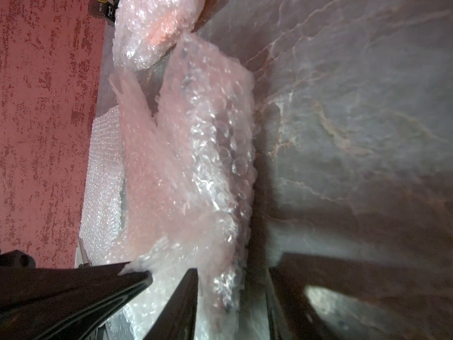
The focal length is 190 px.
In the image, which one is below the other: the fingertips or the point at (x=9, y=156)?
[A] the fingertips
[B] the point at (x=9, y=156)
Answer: [A] the fingertips
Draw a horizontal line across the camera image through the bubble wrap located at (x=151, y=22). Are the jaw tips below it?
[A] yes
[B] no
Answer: [A] yes
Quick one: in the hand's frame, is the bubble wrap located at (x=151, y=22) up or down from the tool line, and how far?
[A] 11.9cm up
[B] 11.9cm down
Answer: [A] 11.9cm up
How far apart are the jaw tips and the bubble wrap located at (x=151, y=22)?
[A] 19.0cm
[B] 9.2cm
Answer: [A] 19.0cm
